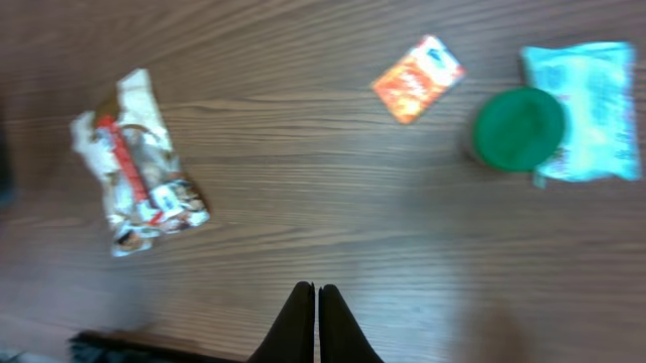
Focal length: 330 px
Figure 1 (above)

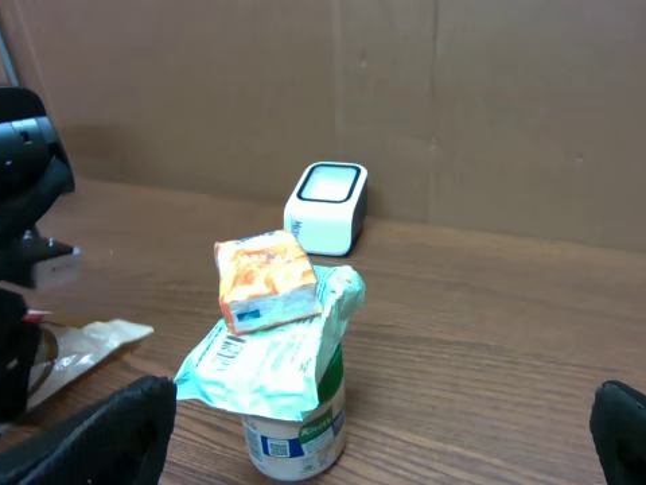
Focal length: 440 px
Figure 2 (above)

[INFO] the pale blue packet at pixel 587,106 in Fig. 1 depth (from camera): 28.0 centimetres
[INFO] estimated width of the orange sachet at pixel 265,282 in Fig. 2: 5.2 centimetres
